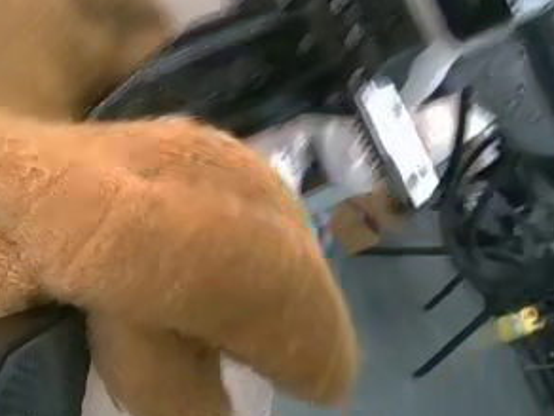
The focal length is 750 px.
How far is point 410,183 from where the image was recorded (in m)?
0.218

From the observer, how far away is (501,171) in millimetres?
321

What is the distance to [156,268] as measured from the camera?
0.286ft

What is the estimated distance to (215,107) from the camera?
0.201 meters

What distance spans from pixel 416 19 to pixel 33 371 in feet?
0.512

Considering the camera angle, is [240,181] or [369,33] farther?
[369,33]

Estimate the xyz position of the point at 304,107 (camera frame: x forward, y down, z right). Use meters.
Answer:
(0.220, -0.029, 0.008)

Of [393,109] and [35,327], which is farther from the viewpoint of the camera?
[393,109]

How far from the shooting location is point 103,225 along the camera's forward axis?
87 millimetres

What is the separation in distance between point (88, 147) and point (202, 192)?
16 mm

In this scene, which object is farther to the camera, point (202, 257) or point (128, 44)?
point (128, 44)

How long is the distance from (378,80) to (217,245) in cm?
13.4

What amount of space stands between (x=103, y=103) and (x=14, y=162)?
9.4cm

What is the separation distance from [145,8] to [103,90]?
0.035 metres

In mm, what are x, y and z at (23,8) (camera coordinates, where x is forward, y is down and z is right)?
(170, -44, -56)

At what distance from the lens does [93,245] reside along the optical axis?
87 mm

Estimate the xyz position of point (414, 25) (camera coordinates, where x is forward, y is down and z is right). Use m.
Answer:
(0.204, -0.049, 0.037)

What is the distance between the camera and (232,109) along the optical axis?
0.674ft

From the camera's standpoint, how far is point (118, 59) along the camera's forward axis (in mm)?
206

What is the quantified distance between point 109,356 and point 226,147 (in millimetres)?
31

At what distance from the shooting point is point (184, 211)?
9.0 centimetres
